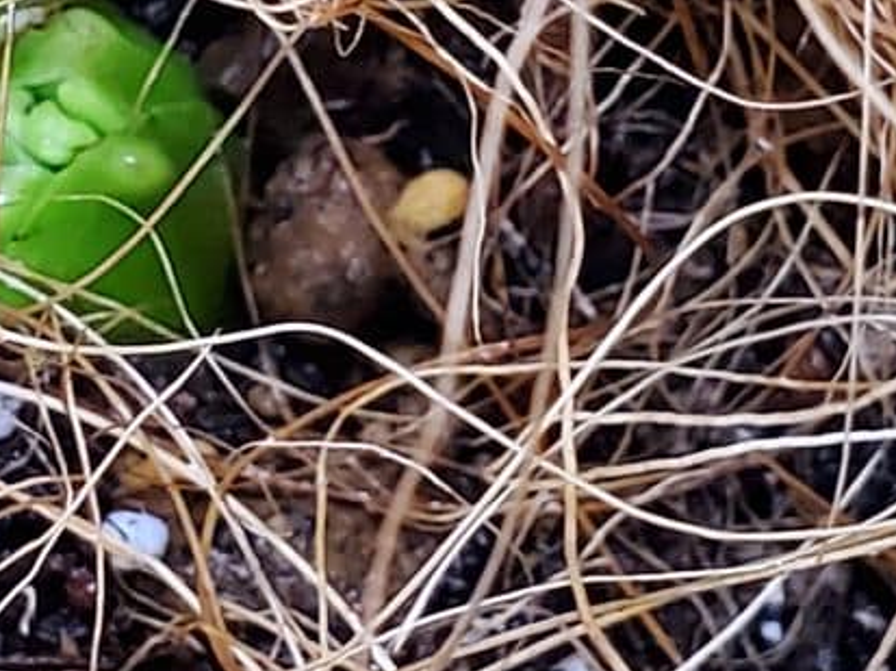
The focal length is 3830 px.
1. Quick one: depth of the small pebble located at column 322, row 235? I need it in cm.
25.1 cm
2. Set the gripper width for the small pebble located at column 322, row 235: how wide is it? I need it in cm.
1.2 cm
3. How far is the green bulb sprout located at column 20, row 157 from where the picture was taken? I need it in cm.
24.6 cm
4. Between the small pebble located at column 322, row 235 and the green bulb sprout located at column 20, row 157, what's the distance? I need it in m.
0.021 m
